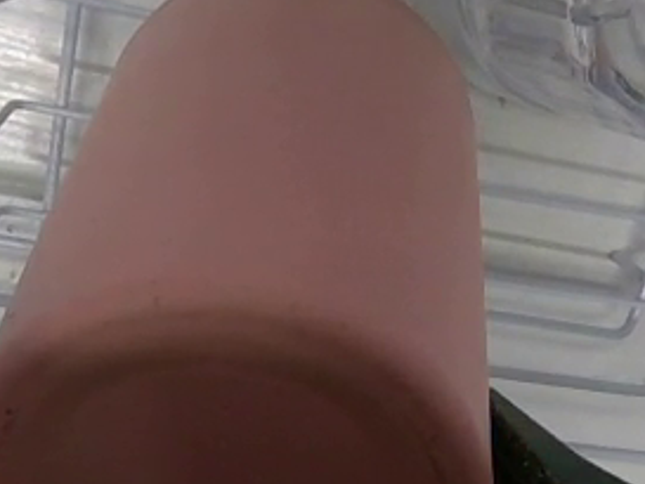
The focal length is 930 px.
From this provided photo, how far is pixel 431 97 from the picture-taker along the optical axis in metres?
0.14

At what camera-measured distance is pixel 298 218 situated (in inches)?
3.98

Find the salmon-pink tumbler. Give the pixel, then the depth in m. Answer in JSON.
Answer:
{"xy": [244, 426], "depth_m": 0.091}

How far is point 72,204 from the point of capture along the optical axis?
0.373ft

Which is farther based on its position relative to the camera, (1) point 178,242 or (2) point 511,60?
(2) point 511,60

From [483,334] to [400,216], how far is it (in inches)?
0.75

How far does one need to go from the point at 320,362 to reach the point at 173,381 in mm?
14

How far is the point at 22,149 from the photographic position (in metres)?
0.28

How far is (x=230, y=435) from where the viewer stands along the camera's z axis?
0.301 ft

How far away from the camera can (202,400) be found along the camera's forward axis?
9.0 centimetres

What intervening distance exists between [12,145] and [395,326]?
0.21 metres

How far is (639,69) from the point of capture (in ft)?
0.59

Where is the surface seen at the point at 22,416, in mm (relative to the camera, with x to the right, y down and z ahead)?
(-30, 18, 91)

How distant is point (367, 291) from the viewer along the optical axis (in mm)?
96

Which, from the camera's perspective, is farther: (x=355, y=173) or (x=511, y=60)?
(x=511, y=60)

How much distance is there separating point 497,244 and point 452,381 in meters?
0.23

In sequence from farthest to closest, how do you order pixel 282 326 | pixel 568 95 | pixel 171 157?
1. pixel 568 95
2. pixel 171 157
3. pixel 282 326

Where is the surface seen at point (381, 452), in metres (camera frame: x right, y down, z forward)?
(0.006, 0.021, 0.093)
